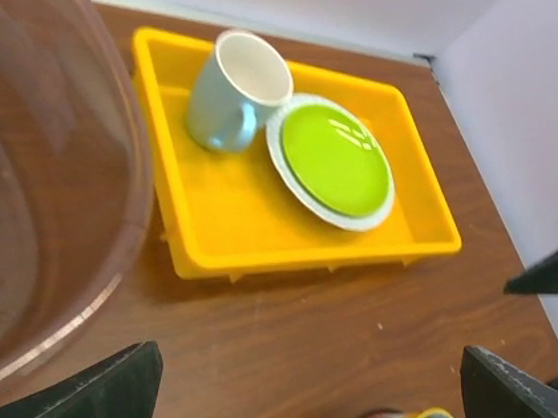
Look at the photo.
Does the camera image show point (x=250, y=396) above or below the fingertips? below
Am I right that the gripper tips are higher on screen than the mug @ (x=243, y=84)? no
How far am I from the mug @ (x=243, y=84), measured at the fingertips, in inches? 16.4 inches
